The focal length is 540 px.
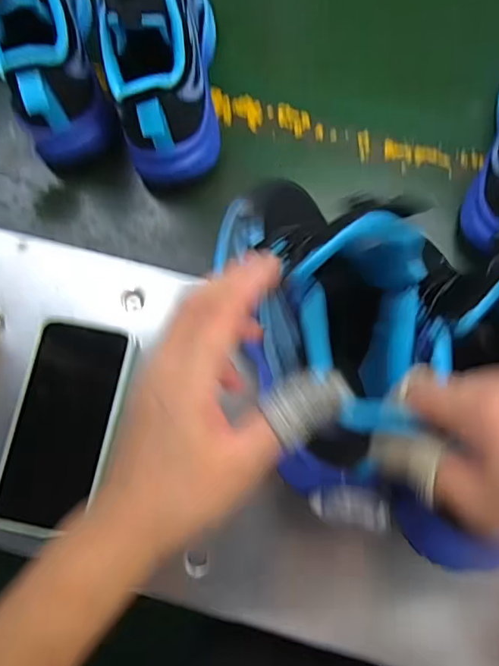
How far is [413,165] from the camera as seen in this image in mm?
483

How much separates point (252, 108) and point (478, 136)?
20.5 centimetres

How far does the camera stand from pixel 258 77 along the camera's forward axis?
0.526 m

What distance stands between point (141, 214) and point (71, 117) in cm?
9.2

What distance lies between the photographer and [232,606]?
378mm

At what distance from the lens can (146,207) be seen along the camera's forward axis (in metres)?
0.496

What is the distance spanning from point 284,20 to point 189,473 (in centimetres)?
50.5

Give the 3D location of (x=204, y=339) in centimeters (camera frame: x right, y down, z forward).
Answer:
(-2.0, 0.4, 25.0)

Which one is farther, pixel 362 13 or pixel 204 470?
pixel 362 13

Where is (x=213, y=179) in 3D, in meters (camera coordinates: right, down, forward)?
(-0.031, -0.138, 0.501)

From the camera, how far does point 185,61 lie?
428 millimetres

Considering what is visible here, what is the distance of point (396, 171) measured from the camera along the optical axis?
19.00 inches

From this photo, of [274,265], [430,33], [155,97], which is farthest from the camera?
[430,33]

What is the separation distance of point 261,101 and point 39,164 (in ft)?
0.697

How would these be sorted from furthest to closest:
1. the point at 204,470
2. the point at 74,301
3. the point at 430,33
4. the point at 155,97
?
the point at 430,33 > the point at 74,301 > the point at 155,97 > the point at 204,470

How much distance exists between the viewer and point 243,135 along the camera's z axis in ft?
1.659

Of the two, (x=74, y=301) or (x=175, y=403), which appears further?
(x=74, y=301)

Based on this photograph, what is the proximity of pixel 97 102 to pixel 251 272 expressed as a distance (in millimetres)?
300

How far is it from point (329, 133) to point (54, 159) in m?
0.246

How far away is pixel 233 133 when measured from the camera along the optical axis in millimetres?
506

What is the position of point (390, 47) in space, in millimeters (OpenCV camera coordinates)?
(135, -270, 520)

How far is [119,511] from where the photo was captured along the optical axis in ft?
0.763
